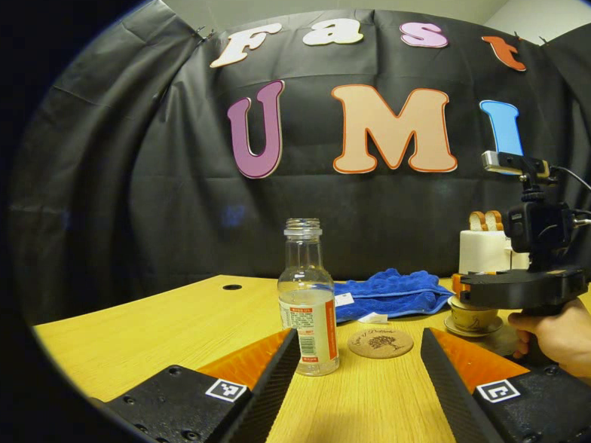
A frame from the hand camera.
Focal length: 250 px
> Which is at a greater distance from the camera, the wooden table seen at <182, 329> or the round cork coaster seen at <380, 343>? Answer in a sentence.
Of the two, the wooden table seen at <182, 329> and the round cork coaster seen at <380, 343>, the farther is the wooden table.
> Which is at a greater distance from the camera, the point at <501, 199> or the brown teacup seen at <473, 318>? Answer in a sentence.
Of the two, the point at <501, 199> and the brown teacup seen at <473, 318>, the farther is the point at <501, 199>.
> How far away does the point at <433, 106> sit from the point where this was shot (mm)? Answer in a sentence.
From the lens, the point at <433, 106> is about 536 mm away.
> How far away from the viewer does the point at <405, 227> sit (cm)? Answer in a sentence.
The distance from the camera to the point at <405, 227> is 59.0 cm.
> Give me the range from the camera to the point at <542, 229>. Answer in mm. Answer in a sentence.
Measured from the camera, the point at <542, 229> is 132 mm away.
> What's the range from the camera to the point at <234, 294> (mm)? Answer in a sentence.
Relative to the camera, the point at <234, 294> sits at a depth of 589 mm.
